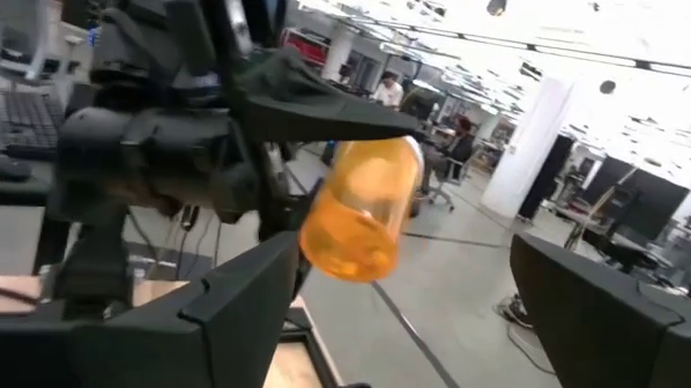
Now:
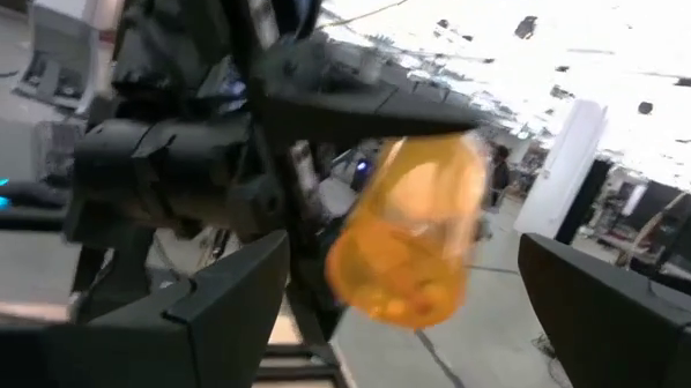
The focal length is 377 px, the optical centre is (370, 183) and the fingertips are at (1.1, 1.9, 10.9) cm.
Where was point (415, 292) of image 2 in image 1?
[365, 257]
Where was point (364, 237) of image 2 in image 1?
[327, 216]
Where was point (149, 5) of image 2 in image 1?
[124, 0]
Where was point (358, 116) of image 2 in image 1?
[321, 119]
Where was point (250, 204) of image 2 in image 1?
[231, 189]
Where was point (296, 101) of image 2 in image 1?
[271, 107]
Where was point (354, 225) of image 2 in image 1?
[319, 207]
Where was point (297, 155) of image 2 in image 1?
[269, 144]
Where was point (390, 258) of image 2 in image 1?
[346, 231]
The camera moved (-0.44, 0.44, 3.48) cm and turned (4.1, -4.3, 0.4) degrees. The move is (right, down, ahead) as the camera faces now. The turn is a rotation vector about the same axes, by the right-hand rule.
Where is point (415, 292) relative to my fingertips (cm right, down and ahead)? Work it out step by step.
Match in image 1: (365, 257)
Lens distortion: small
With the camera's turn undone = (365, 257) rotated by (-4.1, 4.3, -0.4) degrees = (394, 286)
Parallax in x = 394 - 415 = -21 px
Pixels from centre = 394 - 370 = 24 px
Depth = (focal length * move right - pixels from centre * move ahead) / parallax = (377 * (-0.44) - 24 * 3.48) / (-21) = (-165.88 - 83.52) / (-21) = -249.4 / (-21) = 11.9 cm
Right of the camera = (x - centre x) * depth / focal length = (415 - 370) * 11.9 / 377 = 1.4 cm
Down from the camera = (y - centre y) * depth / focal length = (292 - 183) * 11.9 / 377 = 3.4 cm
From the fingertips = (right, down, depth) - fingertips = (1.4, 3.4, 11.9) - (1.1, 1.9, 10.9) = (0.3, 1.5, 1.0) cm
Between the fingers? no
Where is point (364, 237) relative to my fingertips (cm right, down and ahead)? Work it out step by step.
Match in image 1: (327, 216)
Lens distortion: small
With the camera's turn undone = (327, 216) rotated by (-4.1, 4.3, -0.4) degrees = (356, 243)
Parallax in x = 356 - 364 = -8 px, too small to triangulate
Depth ≈ 11.6 cm
Right of the camera = (x - centre x) * depth / focal length = (364 - 370) * 11.6 / 377 = -0.2 cm
Down from the camera = (y - centre y) * depth / focal length = (237 - 183) * 11.6 / 377 = 1.7 cm
From the fingertips = (right, down, depth) - fingertips = (-0.2, 1.7, 11.6) - (1.1, 1.9, 10.9) = (-1.3, -0.2, 0.7) cm
Between the fingers? maybe
